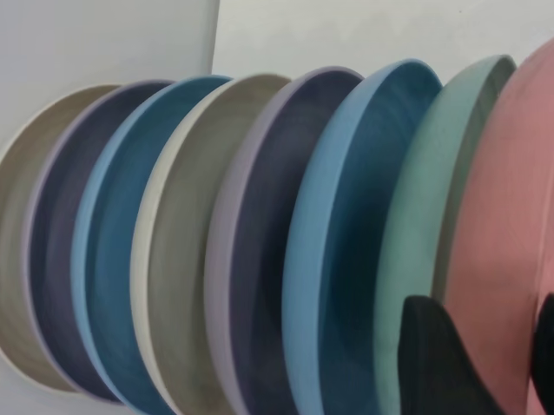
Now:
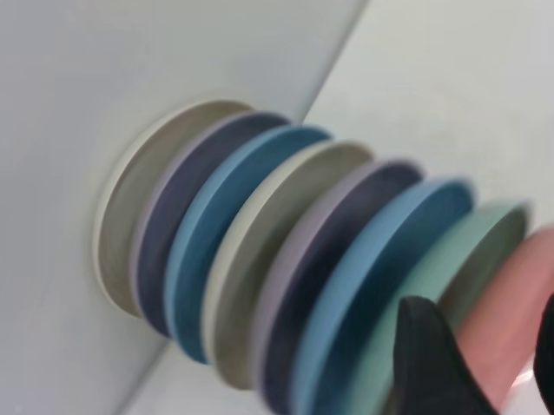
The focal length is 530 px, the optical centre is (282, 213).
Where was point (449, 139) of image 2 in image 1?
[382, 26]
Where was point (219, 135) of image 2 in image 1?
[84, 135]
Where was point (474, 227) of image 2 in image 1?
[451, 110]
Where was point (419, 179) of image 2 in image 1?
[358, 81]
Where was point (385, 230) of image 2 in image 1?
[332, 167]
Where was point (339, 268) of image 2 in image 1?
[293, 245]
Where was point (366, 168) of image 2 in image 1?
[283, 96]
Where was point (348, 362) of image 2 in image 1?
[359, 363]
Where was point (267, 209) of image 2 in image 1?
[172, 205]
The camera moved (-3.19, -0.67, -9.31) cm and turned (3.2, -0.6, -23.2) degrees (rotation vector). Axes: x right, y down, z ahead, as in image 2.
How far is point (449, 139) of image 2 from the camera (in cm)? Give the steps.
Match in image 1: (382, 26)
Lens distortion: small
Without the rotation = (382, 26) rotated by (-3.2, 0.6, 23.2) degrees = (445, 112)
Disparity in y = 112 - 139 = -27 px
Pixels from centre = 112 - 213 = -101 px
Depth = (focal length · move down - pixels from centre · move ahead) / disparity = (530 · (-0.67) - (-101) · (-9.31)) / (-27) = (-355.1 - 940.31) / (-27) = -1295.41 / (-27) = 48.0 cm
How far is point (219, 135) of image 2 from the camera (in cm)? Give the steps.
Match in image 1: (84, 135)
Lens distortion: small
Without the rotation = (84, 135) rotated by (-3.2, 0.6, 23.2) degrees = (132, 95)
Disparity in x = 132 - 219 = -87 px
Pixels from centre = 132 - 282 = -150 px
Depth = (focal length · move right - pixels from centre · move ahead) / disparity = (530 · (-3.19) - (-150) · (-9.31)) / (-87) = (-1690.7 - 1396.5) / (-87) = -3087.2 / (-87) = 35.5 cm
